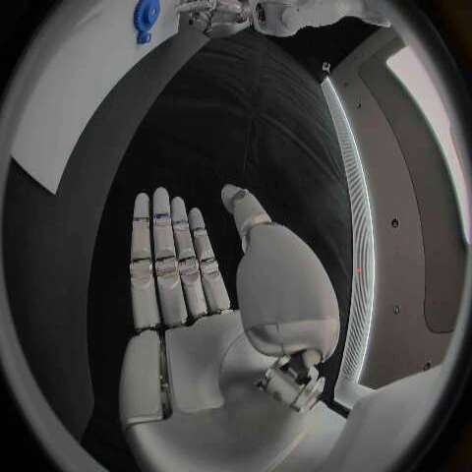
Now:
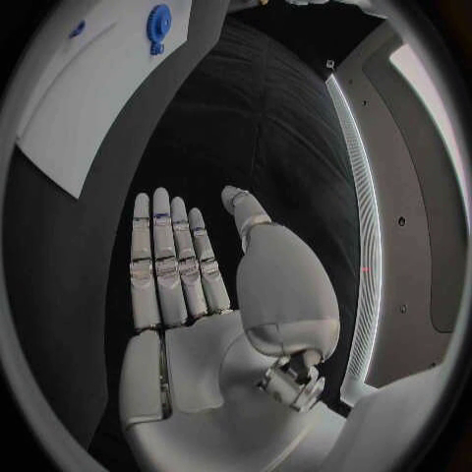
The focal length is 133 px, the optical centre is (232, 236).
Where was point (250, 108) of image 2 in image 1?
[243, 107]
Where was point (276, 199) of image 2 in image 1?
[269, 198]
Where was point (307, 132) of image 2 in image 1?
[301, 132]
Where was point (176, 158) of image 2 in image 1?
[166, 155]
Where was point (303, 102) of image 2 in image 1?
[297, 103]
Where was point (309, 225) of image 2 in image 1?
[302, 226]
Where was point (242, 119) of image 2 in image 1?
[235, 117]
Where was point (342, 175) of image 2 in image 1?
[335, 176]
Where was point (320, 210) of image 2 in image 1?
[313, 211]
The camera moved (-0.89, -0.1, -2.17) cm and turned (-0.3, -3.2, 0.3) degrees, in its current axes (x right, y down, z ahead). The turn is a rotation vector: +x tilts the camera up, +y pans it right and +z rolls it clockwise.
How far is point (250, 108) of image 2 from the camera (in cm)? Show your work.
In image 1: (243, 107)
Lens distortion: small
Corrected for the turn = (243, 107) rotated by (0.3, 3.2, -0.3) degrees = (250, 105)
Disparity in y = 105 − 108 = -3 px, too small to triangulate
Estimated depth ≈ 74.0 cm
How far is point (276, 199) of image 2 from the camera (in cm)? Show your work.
In image 1: (269, 198)
Lens distortion: too large to triangulate
Estimated depth ≈ 70.3 cm
